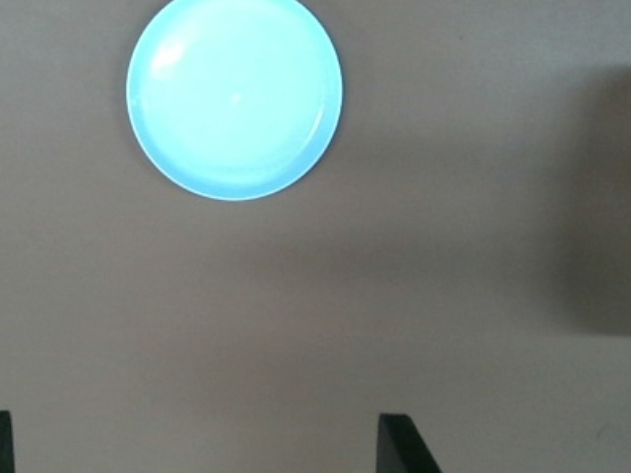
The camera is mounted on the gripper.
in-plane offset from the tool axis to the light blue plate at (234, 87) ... 1.0 cm right, then 14.0 cm up.
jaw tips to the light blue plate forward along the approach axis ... 39.3 cm.
